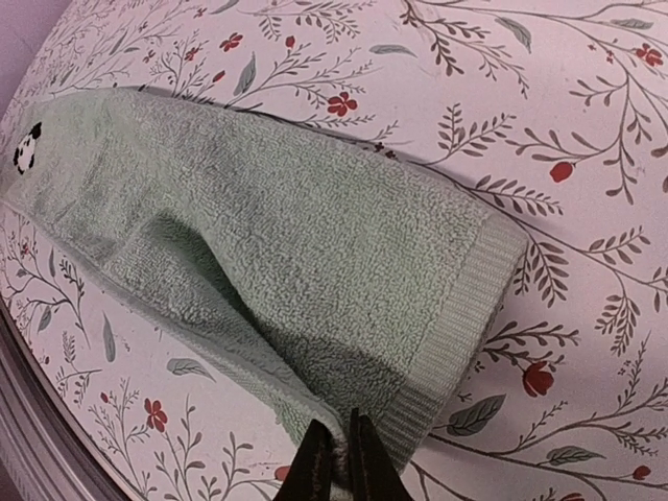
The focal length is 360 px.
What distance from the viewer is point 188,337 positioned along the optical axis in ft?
0.459

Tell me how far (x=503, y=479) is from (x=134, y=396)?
0.609ft

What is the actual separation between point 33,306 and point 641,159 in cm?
40.9

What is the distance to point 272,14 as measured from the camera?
0.192 meters

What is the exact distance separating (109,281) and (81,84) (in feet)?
0.830

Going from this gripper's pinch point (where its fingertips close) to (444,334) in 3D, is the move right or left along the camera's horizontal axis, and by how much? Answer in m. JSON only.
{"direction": "right", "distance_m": 0.036}

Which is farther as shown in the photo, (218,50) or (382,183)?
(218,50)

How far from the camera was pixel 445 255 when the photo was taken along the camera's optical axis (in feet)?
0.408

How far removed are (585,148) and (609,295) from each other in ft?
0.195

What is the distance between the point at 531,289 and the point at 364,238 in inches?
2.61

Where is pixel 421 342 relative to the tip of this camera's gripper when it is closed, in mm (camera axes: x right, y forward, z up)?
(29, 26, 19)

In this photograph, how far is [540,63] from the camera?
0.129 metres

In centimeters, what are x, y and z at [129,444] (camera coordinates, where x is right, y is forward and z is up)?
(-11.9, 16.1, -11.3)

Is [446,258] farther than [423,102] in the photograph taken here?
No

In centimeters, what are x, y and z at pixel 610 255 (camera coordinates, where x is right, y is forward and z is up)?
(10.3, 10.6, -0.3)

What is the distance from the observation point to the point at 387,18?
0.529 ft

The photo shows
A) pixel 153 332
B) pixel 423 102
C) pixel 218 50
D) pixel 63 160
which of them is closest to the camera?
pixel 423 102

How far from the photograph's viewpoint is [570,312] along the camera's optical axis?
0.108 metres

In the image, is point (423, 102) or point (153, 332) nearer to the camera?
point (423, 102)

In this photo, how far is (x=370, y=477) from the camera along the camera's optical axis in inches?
2.47

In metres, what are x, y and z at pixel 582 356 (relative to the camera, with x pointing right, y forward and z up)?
(0.089, 0.103, -0.039)

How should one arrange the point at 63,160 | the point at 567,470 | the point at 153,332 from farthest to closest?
1. the point at 63,160
2. the point at 153,332
3. the point at 567,470

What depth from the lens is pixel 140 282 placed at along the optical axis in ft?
0.550

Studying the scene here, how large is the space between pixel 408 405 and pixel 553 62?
6.29 inches

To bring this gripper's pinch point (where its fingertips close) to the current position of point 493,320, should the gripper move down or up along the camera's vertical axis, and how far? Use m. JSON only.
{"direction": "up", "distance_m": 0.026}

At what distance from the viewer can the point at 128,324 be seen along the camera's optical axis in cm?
17.6

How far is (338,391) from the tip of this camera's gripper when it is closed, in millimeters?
30
